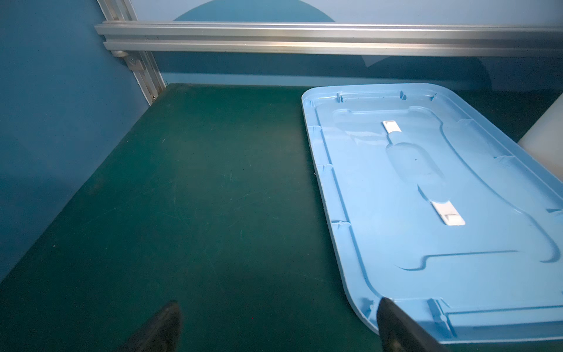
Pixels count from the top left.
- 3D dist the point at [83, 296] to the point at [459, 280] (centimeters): 30.3
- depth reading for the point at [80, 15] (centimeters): 27.5
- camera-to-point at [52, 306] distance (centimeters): 15.5
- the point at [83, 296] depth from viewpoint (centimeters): 16.0
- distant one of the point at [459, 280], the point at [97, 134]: point at [97, 134]
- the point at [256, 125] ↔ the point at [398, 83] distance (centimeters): 27.9
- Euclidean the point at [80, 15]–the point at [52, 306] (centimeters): 34.9
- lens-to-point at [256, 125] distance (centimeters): 28.9
